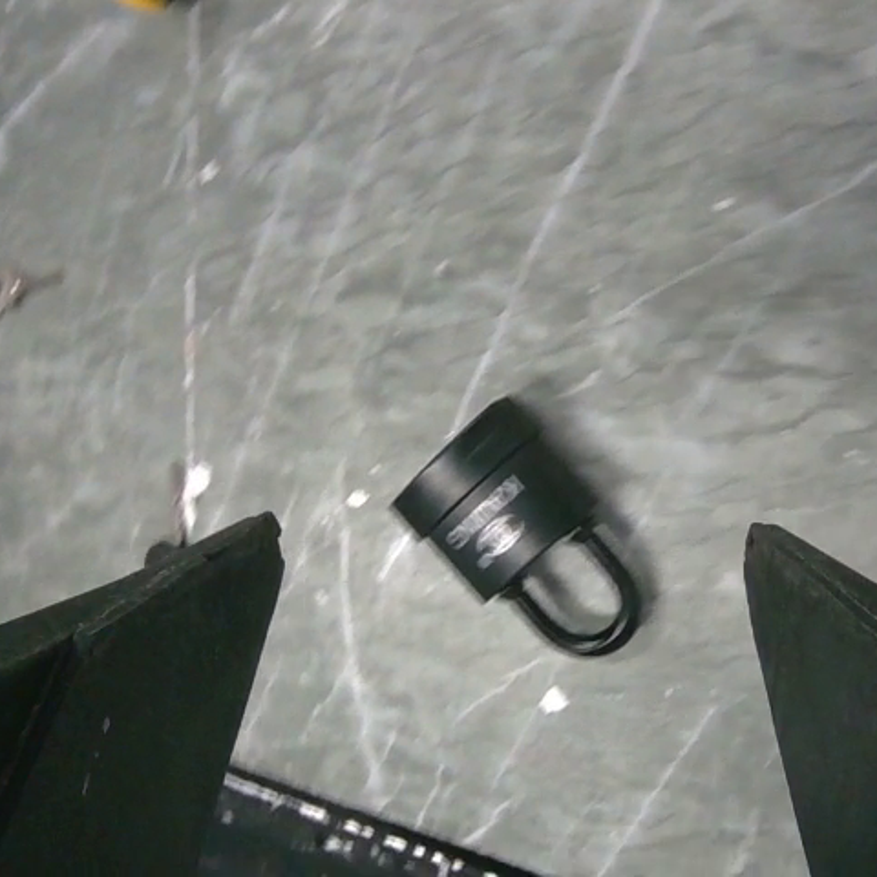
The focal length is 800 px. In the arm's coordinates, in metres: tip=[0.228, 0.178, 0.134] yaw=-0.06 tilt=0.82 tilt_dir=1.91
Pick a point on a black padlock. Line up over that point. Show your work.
Black padlock: at (494, 501)
Going straight down, the gripper lands at: (668, 445)
Gap right in the image ≈ -0.050 m
Gap up in the image ≈ -0.017 m
Image right, in the arm's axes = (cos(yaw), sin(yaw)) = (cos(-0.06), sin(-0.06)) = (0.998, -0.060)
Image up, in the arm's axes = (-sin(yaw), cos(yaw)) = (0.060, 0.998)
Move = gap right × image right + gap up × image up = -0.050 × (0.998, -0.060) + (-0.017) × (0.060, 0.998) = (-0.051, -0.014) m
New position = tip + move = (0.228, 0.178) + (-0.051, -0.014) = (0.177, 0.164) m
Length of the move = √((-0.051)² + (-0.014)²) = 0.053 m
Lined up to begin with (within 0.02 m)? 0.053 ≥ 0.02, so no
